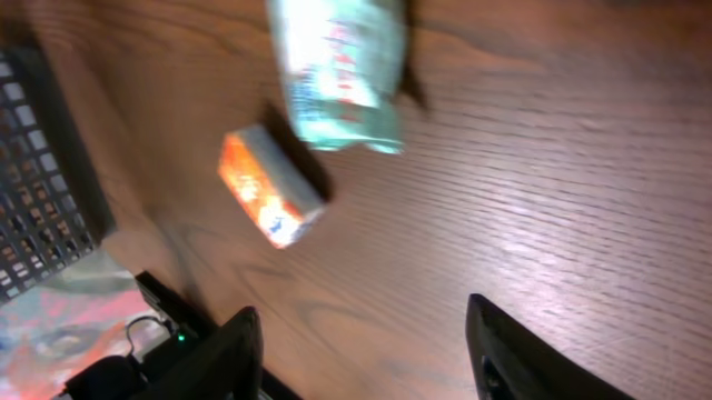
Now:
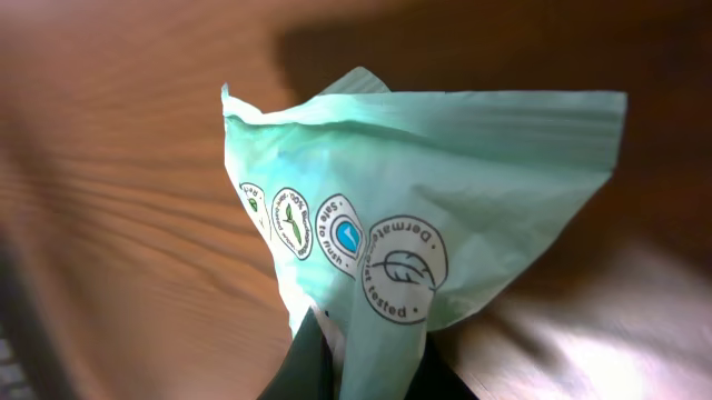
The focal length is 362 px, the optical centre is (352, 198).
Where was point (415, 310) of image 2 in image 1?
moved
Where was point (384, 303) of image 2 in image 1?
moved
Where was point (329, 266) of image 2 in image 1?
out of view
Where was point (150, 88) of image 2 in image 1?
out of view
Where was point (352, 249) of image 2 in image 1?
out of view
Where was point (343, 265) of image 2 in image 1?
out of view
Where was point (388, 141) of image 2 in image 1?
out of view
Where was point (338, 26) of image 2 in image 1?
out of view
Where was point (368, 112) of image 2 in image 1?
out of view
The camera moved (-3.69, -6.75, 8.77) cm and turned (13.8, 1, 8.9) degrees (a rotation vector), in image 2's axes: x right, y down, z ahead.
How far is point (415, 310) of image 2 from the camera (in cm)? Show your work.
In image 1: it moved, so can't triangulate
Estimated depth: about 6.2 cm
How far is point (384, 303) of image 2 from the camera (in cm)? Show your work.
In image 1: it moved, so can't triangulate
Estimated depth: about 6.4 cm
